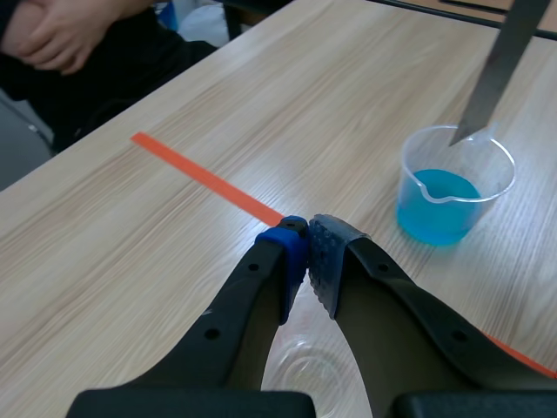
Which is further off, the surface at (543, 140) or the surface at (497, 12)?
The surface at (497, 12).
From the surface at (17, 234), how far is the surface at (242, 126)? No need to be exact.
30 centimetres.
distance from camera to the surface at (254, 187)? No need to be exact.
41 centimetres.
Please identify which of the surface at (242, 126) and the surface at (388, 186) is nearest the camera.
The surface at (388, 186).
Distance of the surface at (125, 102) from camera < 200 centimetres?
Yes.
